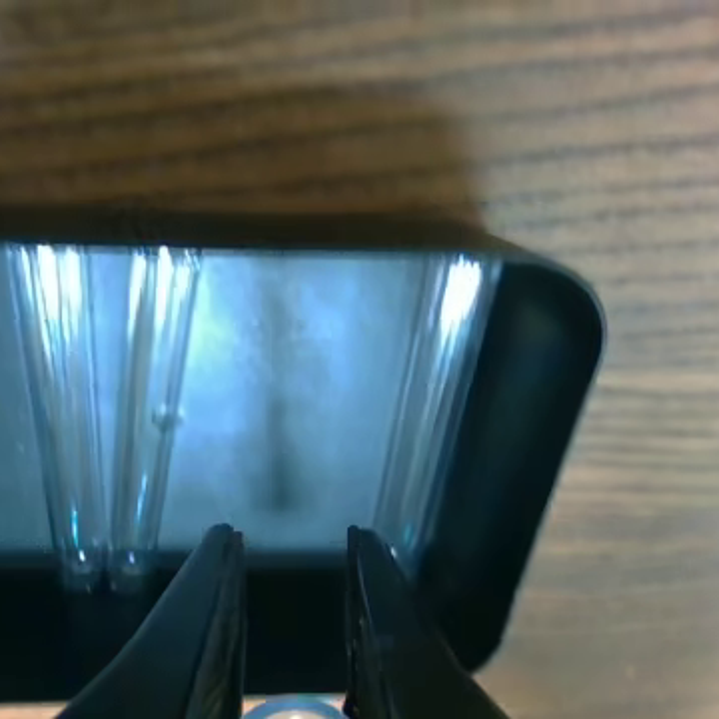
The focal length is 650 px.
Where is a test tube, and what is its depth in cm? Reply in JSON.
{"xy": [46, 268], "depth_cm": 15.3}
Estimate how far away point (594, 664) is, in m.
0.252
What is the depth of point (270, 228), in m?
0.154
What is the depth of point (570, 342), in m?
0.136
